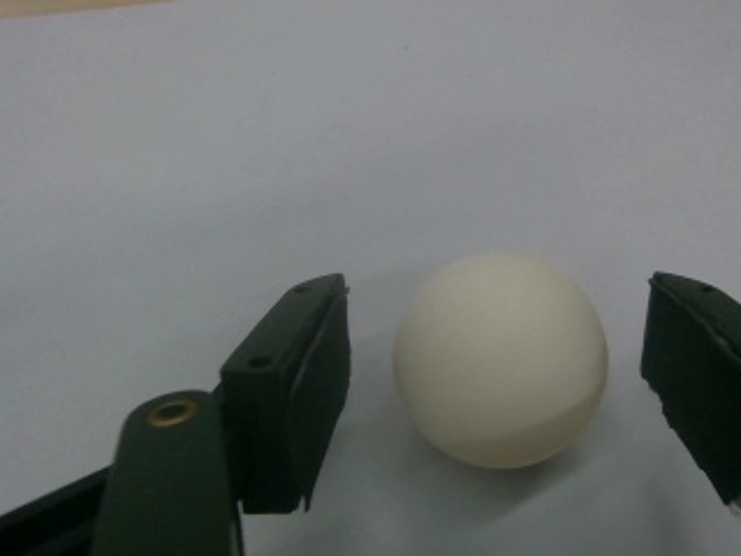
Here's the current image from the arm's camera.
The span of the white ball at (x=499, y=337) from edge to edge is 3.8 cm.
The camera sees the white ball at (x=499, y=337) at a depth of 8.1 cm.
